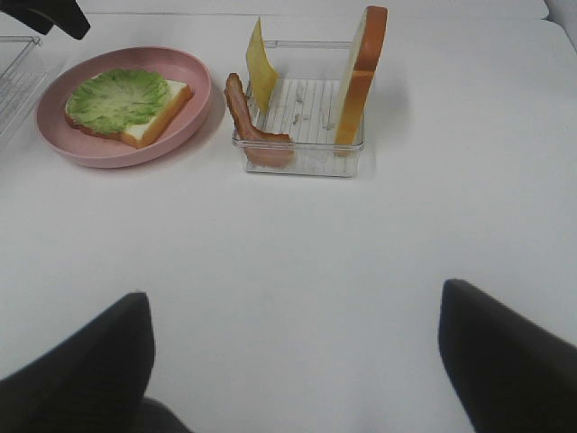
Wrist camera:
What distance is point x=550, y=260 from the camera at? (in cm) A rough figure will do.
about 40cm

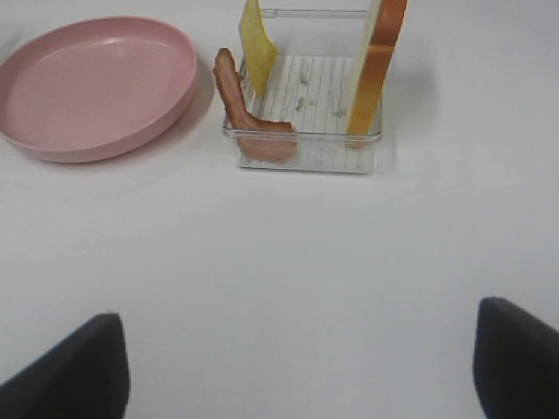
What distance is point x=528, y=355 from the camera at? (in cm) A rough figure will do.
about 10cm

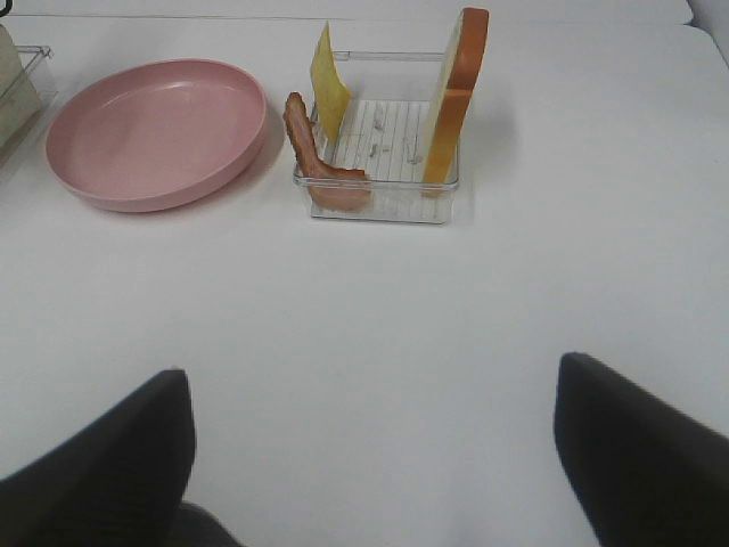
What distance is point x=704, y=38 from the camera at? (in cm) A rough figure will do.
about 64cm

